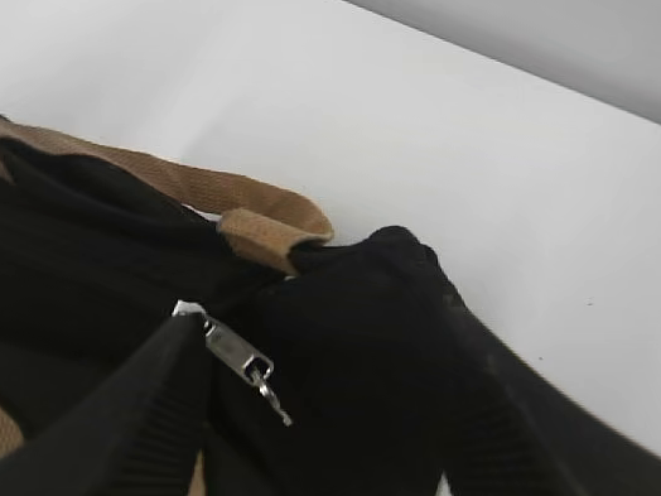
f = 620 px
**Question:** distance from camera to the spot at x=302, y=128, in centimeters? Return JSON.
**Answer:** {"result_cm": 41.8}

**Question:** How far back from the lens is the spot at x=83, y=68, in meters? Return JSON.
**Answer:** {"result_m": 0.498}

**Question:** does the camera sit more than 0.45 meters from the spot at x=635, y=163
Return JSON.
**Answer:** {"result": false}

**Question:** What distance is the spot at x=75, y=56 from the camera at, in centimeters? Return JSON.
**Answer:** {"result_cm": 50.6}

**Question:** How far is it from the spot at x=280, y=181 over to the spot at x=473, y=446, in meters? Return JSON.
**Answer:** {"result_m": 0.329}

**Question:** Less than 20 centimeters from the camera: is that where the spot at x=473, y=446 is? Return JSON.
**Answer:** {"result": true}

